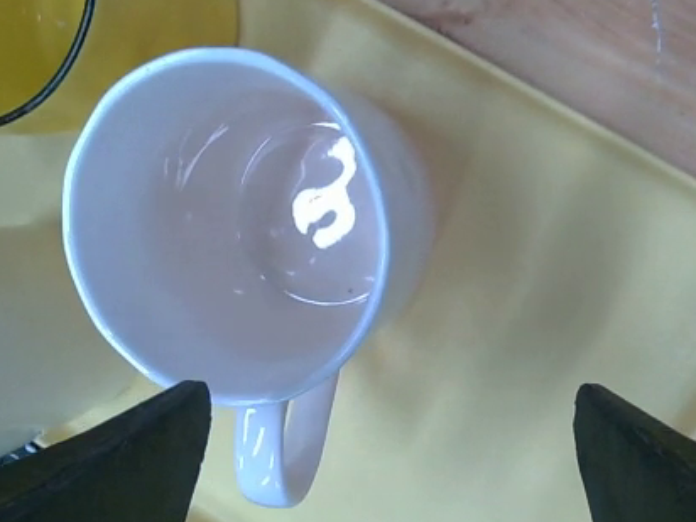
### Need the farther of point (360, 480) and point (213, 266) from the camera.
point (360, 480)

### Need depth of point (468, 147) from the camera. Measure in inches. Leave out the unit.
9.1

### Camera-to-pinkish white cup located at (237, 220) range? Measure in inches. Leave out the unit.
9.9

### Point (418, 458) — depth? Measure in inches. Leave out the unit.
9.9

### Work out how far point (570, 188) is from the camera's viewpoint. Measure in inches. Leave out the unit.
8.8

### How far does point (29, 261) lie from the point of view of this shot? Measure in inches. Leave out the unit.
9.6

### Please verify whether the lens is less than 4 inches from point (391, 129).
no

### what is distance between point (468, 147) and the pinkish white cup located at (237, 220)
Measure in inches. Leave out the unit.
3.5

